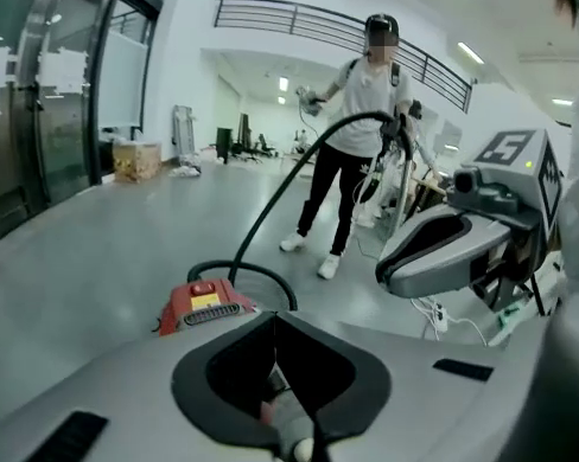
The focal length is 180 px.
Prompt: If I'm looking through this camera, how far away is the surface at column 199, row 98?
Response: 10.5 feet

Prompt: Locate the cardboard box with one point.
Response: column 137, row 161

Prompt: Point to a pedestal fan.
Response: This photo doesn't show any pedestal fan.

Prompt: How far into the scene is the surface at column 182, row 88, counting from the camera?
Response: 7.9 feet

